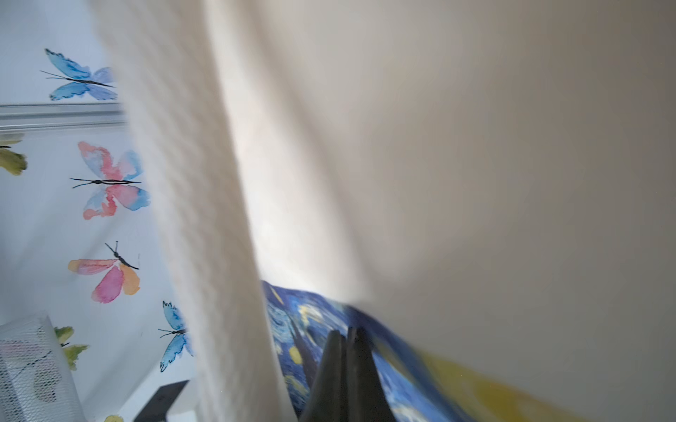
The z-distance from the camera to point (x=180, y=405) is 14.9 cm.
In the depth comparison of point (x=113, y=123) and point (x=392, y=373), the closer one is point (x=392, y=373).
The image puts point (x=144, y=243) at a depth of 51.3 cm.
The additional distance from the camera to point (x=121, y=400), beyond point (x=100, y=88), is 6.3 cm.
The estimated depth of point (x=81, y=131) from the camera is 46.0 cm.
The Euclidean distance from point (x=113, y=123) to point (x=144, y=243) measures 23.9 cm.
